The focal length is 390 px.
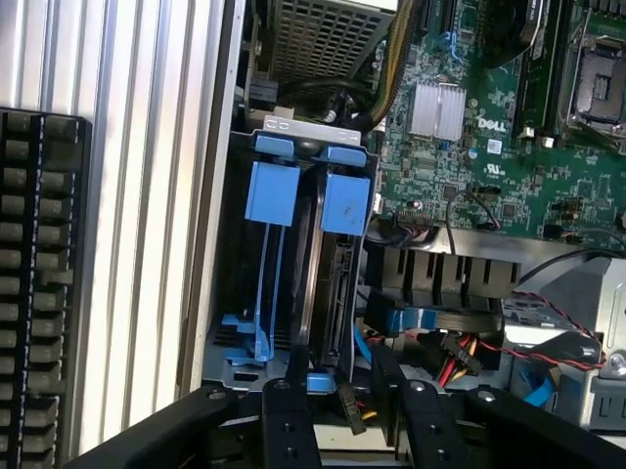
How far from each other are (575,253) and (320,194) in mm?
249

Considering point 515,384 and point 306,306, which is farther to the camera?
point 515,384

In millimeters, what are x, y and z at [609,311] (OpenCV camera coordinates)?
(209, 51, 267)

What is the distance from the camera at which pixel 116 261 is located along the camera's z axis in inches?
12.46

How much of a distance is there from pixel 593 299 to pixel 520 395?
9.1 centimetres

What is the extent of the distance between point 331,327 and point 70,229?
0.728 feet

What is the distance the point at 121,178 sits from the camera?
1.025 ft

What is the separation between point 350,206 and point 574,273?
217mm

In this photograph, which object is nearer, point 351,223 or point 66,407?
point 351,223

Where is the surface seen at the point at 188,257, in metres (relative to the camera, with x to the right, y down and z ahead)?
(-0.105, 0.016, 0.326)

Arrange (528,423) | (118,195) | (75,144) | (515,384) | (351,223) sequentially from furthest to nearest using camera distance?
1. (118,195)
2. (75,144)
3. (515,384)
4. (351,223)
5. (528,423)

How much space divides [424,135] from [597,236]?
19.7 cm

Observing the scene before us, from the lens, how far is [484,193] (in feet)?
1.100

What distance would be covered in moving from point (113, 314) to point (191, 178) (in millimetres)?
131

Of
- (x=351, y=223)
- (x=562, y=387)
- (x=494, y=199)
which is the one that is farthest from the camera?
(x=494, y=199)

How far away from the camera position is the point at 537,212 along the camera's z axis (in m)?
0.345

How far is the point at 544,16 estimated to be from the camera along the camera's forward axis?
25.9 centimetres

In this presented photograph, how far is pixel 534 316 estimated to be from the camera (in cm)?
29.6

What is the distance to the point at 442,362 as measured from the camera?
0.753 ft

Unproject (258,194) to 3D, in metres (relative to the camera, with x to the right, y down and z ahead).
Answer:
(-0.024, -0.020, 0.171)

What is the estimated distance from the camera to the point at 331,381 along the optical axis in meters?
0.182

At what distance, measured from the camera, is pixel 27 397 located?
282 millimetres

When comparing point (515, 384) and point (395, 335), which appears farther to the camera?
point (515, 384)
